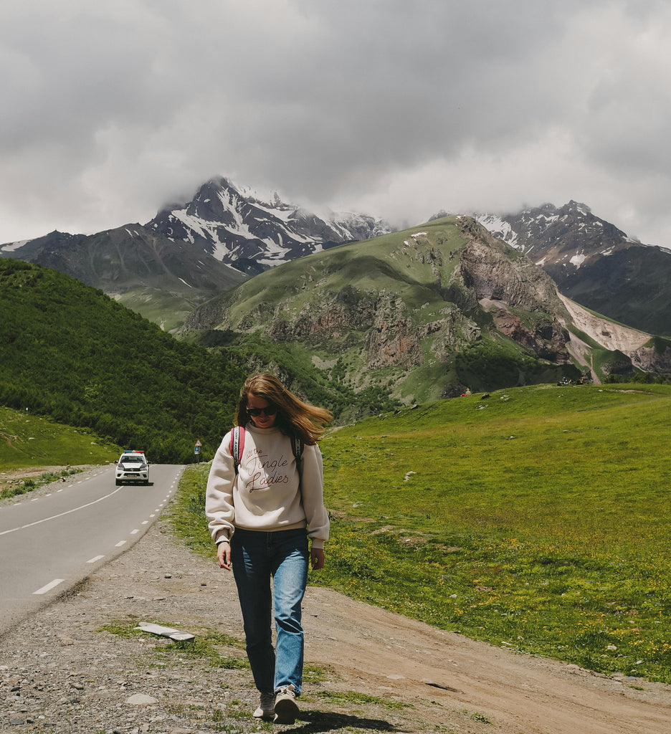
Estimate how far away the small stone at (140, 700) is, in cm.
652.0
